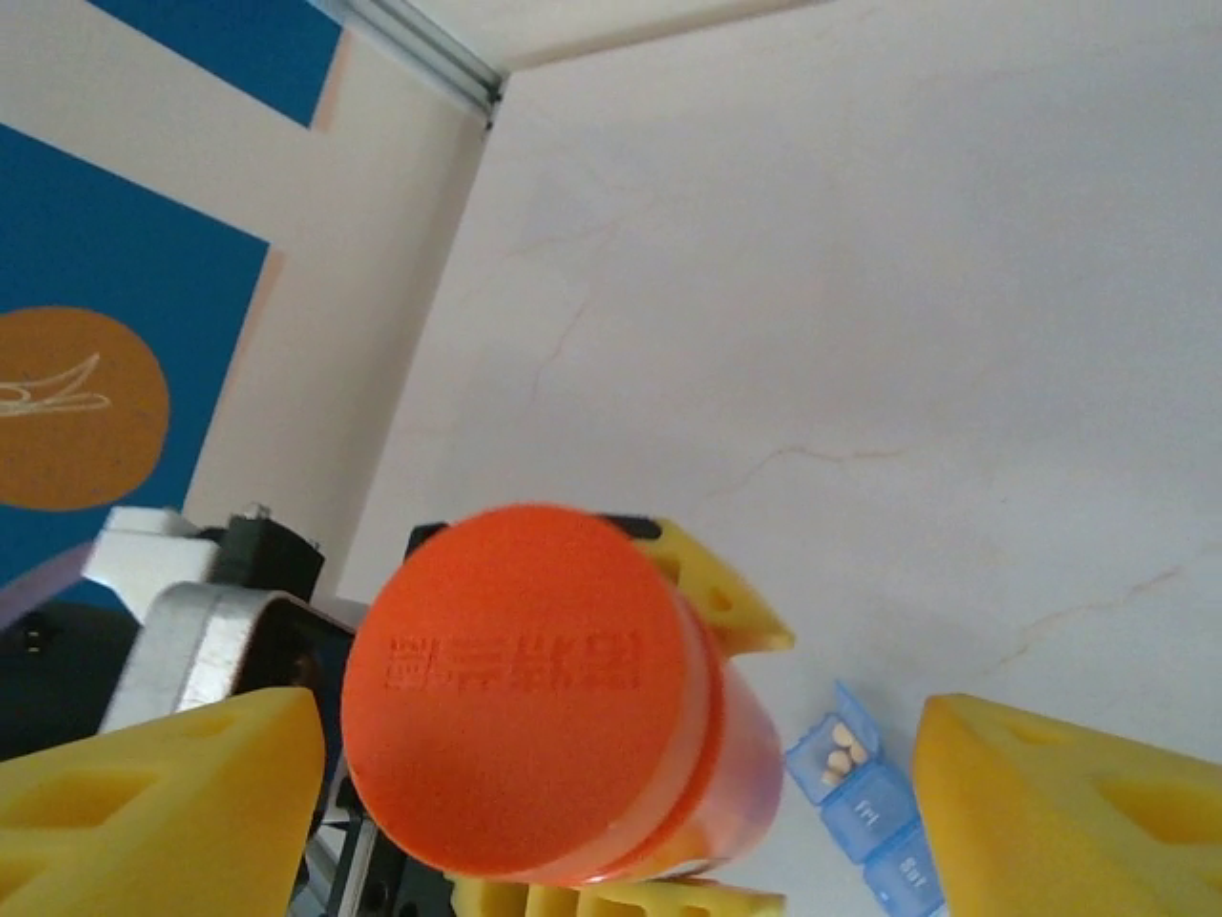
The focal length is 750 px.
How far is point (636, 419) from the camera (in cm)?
50.6
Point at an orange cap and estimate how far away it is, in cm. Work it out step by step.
Position in the image: (527, 682)
Edges: (506, 878), (549, 506)
Size in the image = sqrt((549 - 506)**2 + (878 - 506)**2) = 374 px
Physical size ~ 4.7 cm
Distance from the camera = focal length * physical size / size in the image = 750 * 4.7 / 374 = 9.4 cm
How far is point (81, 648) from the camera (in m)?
0.19
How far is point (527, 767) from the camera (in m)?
0.09
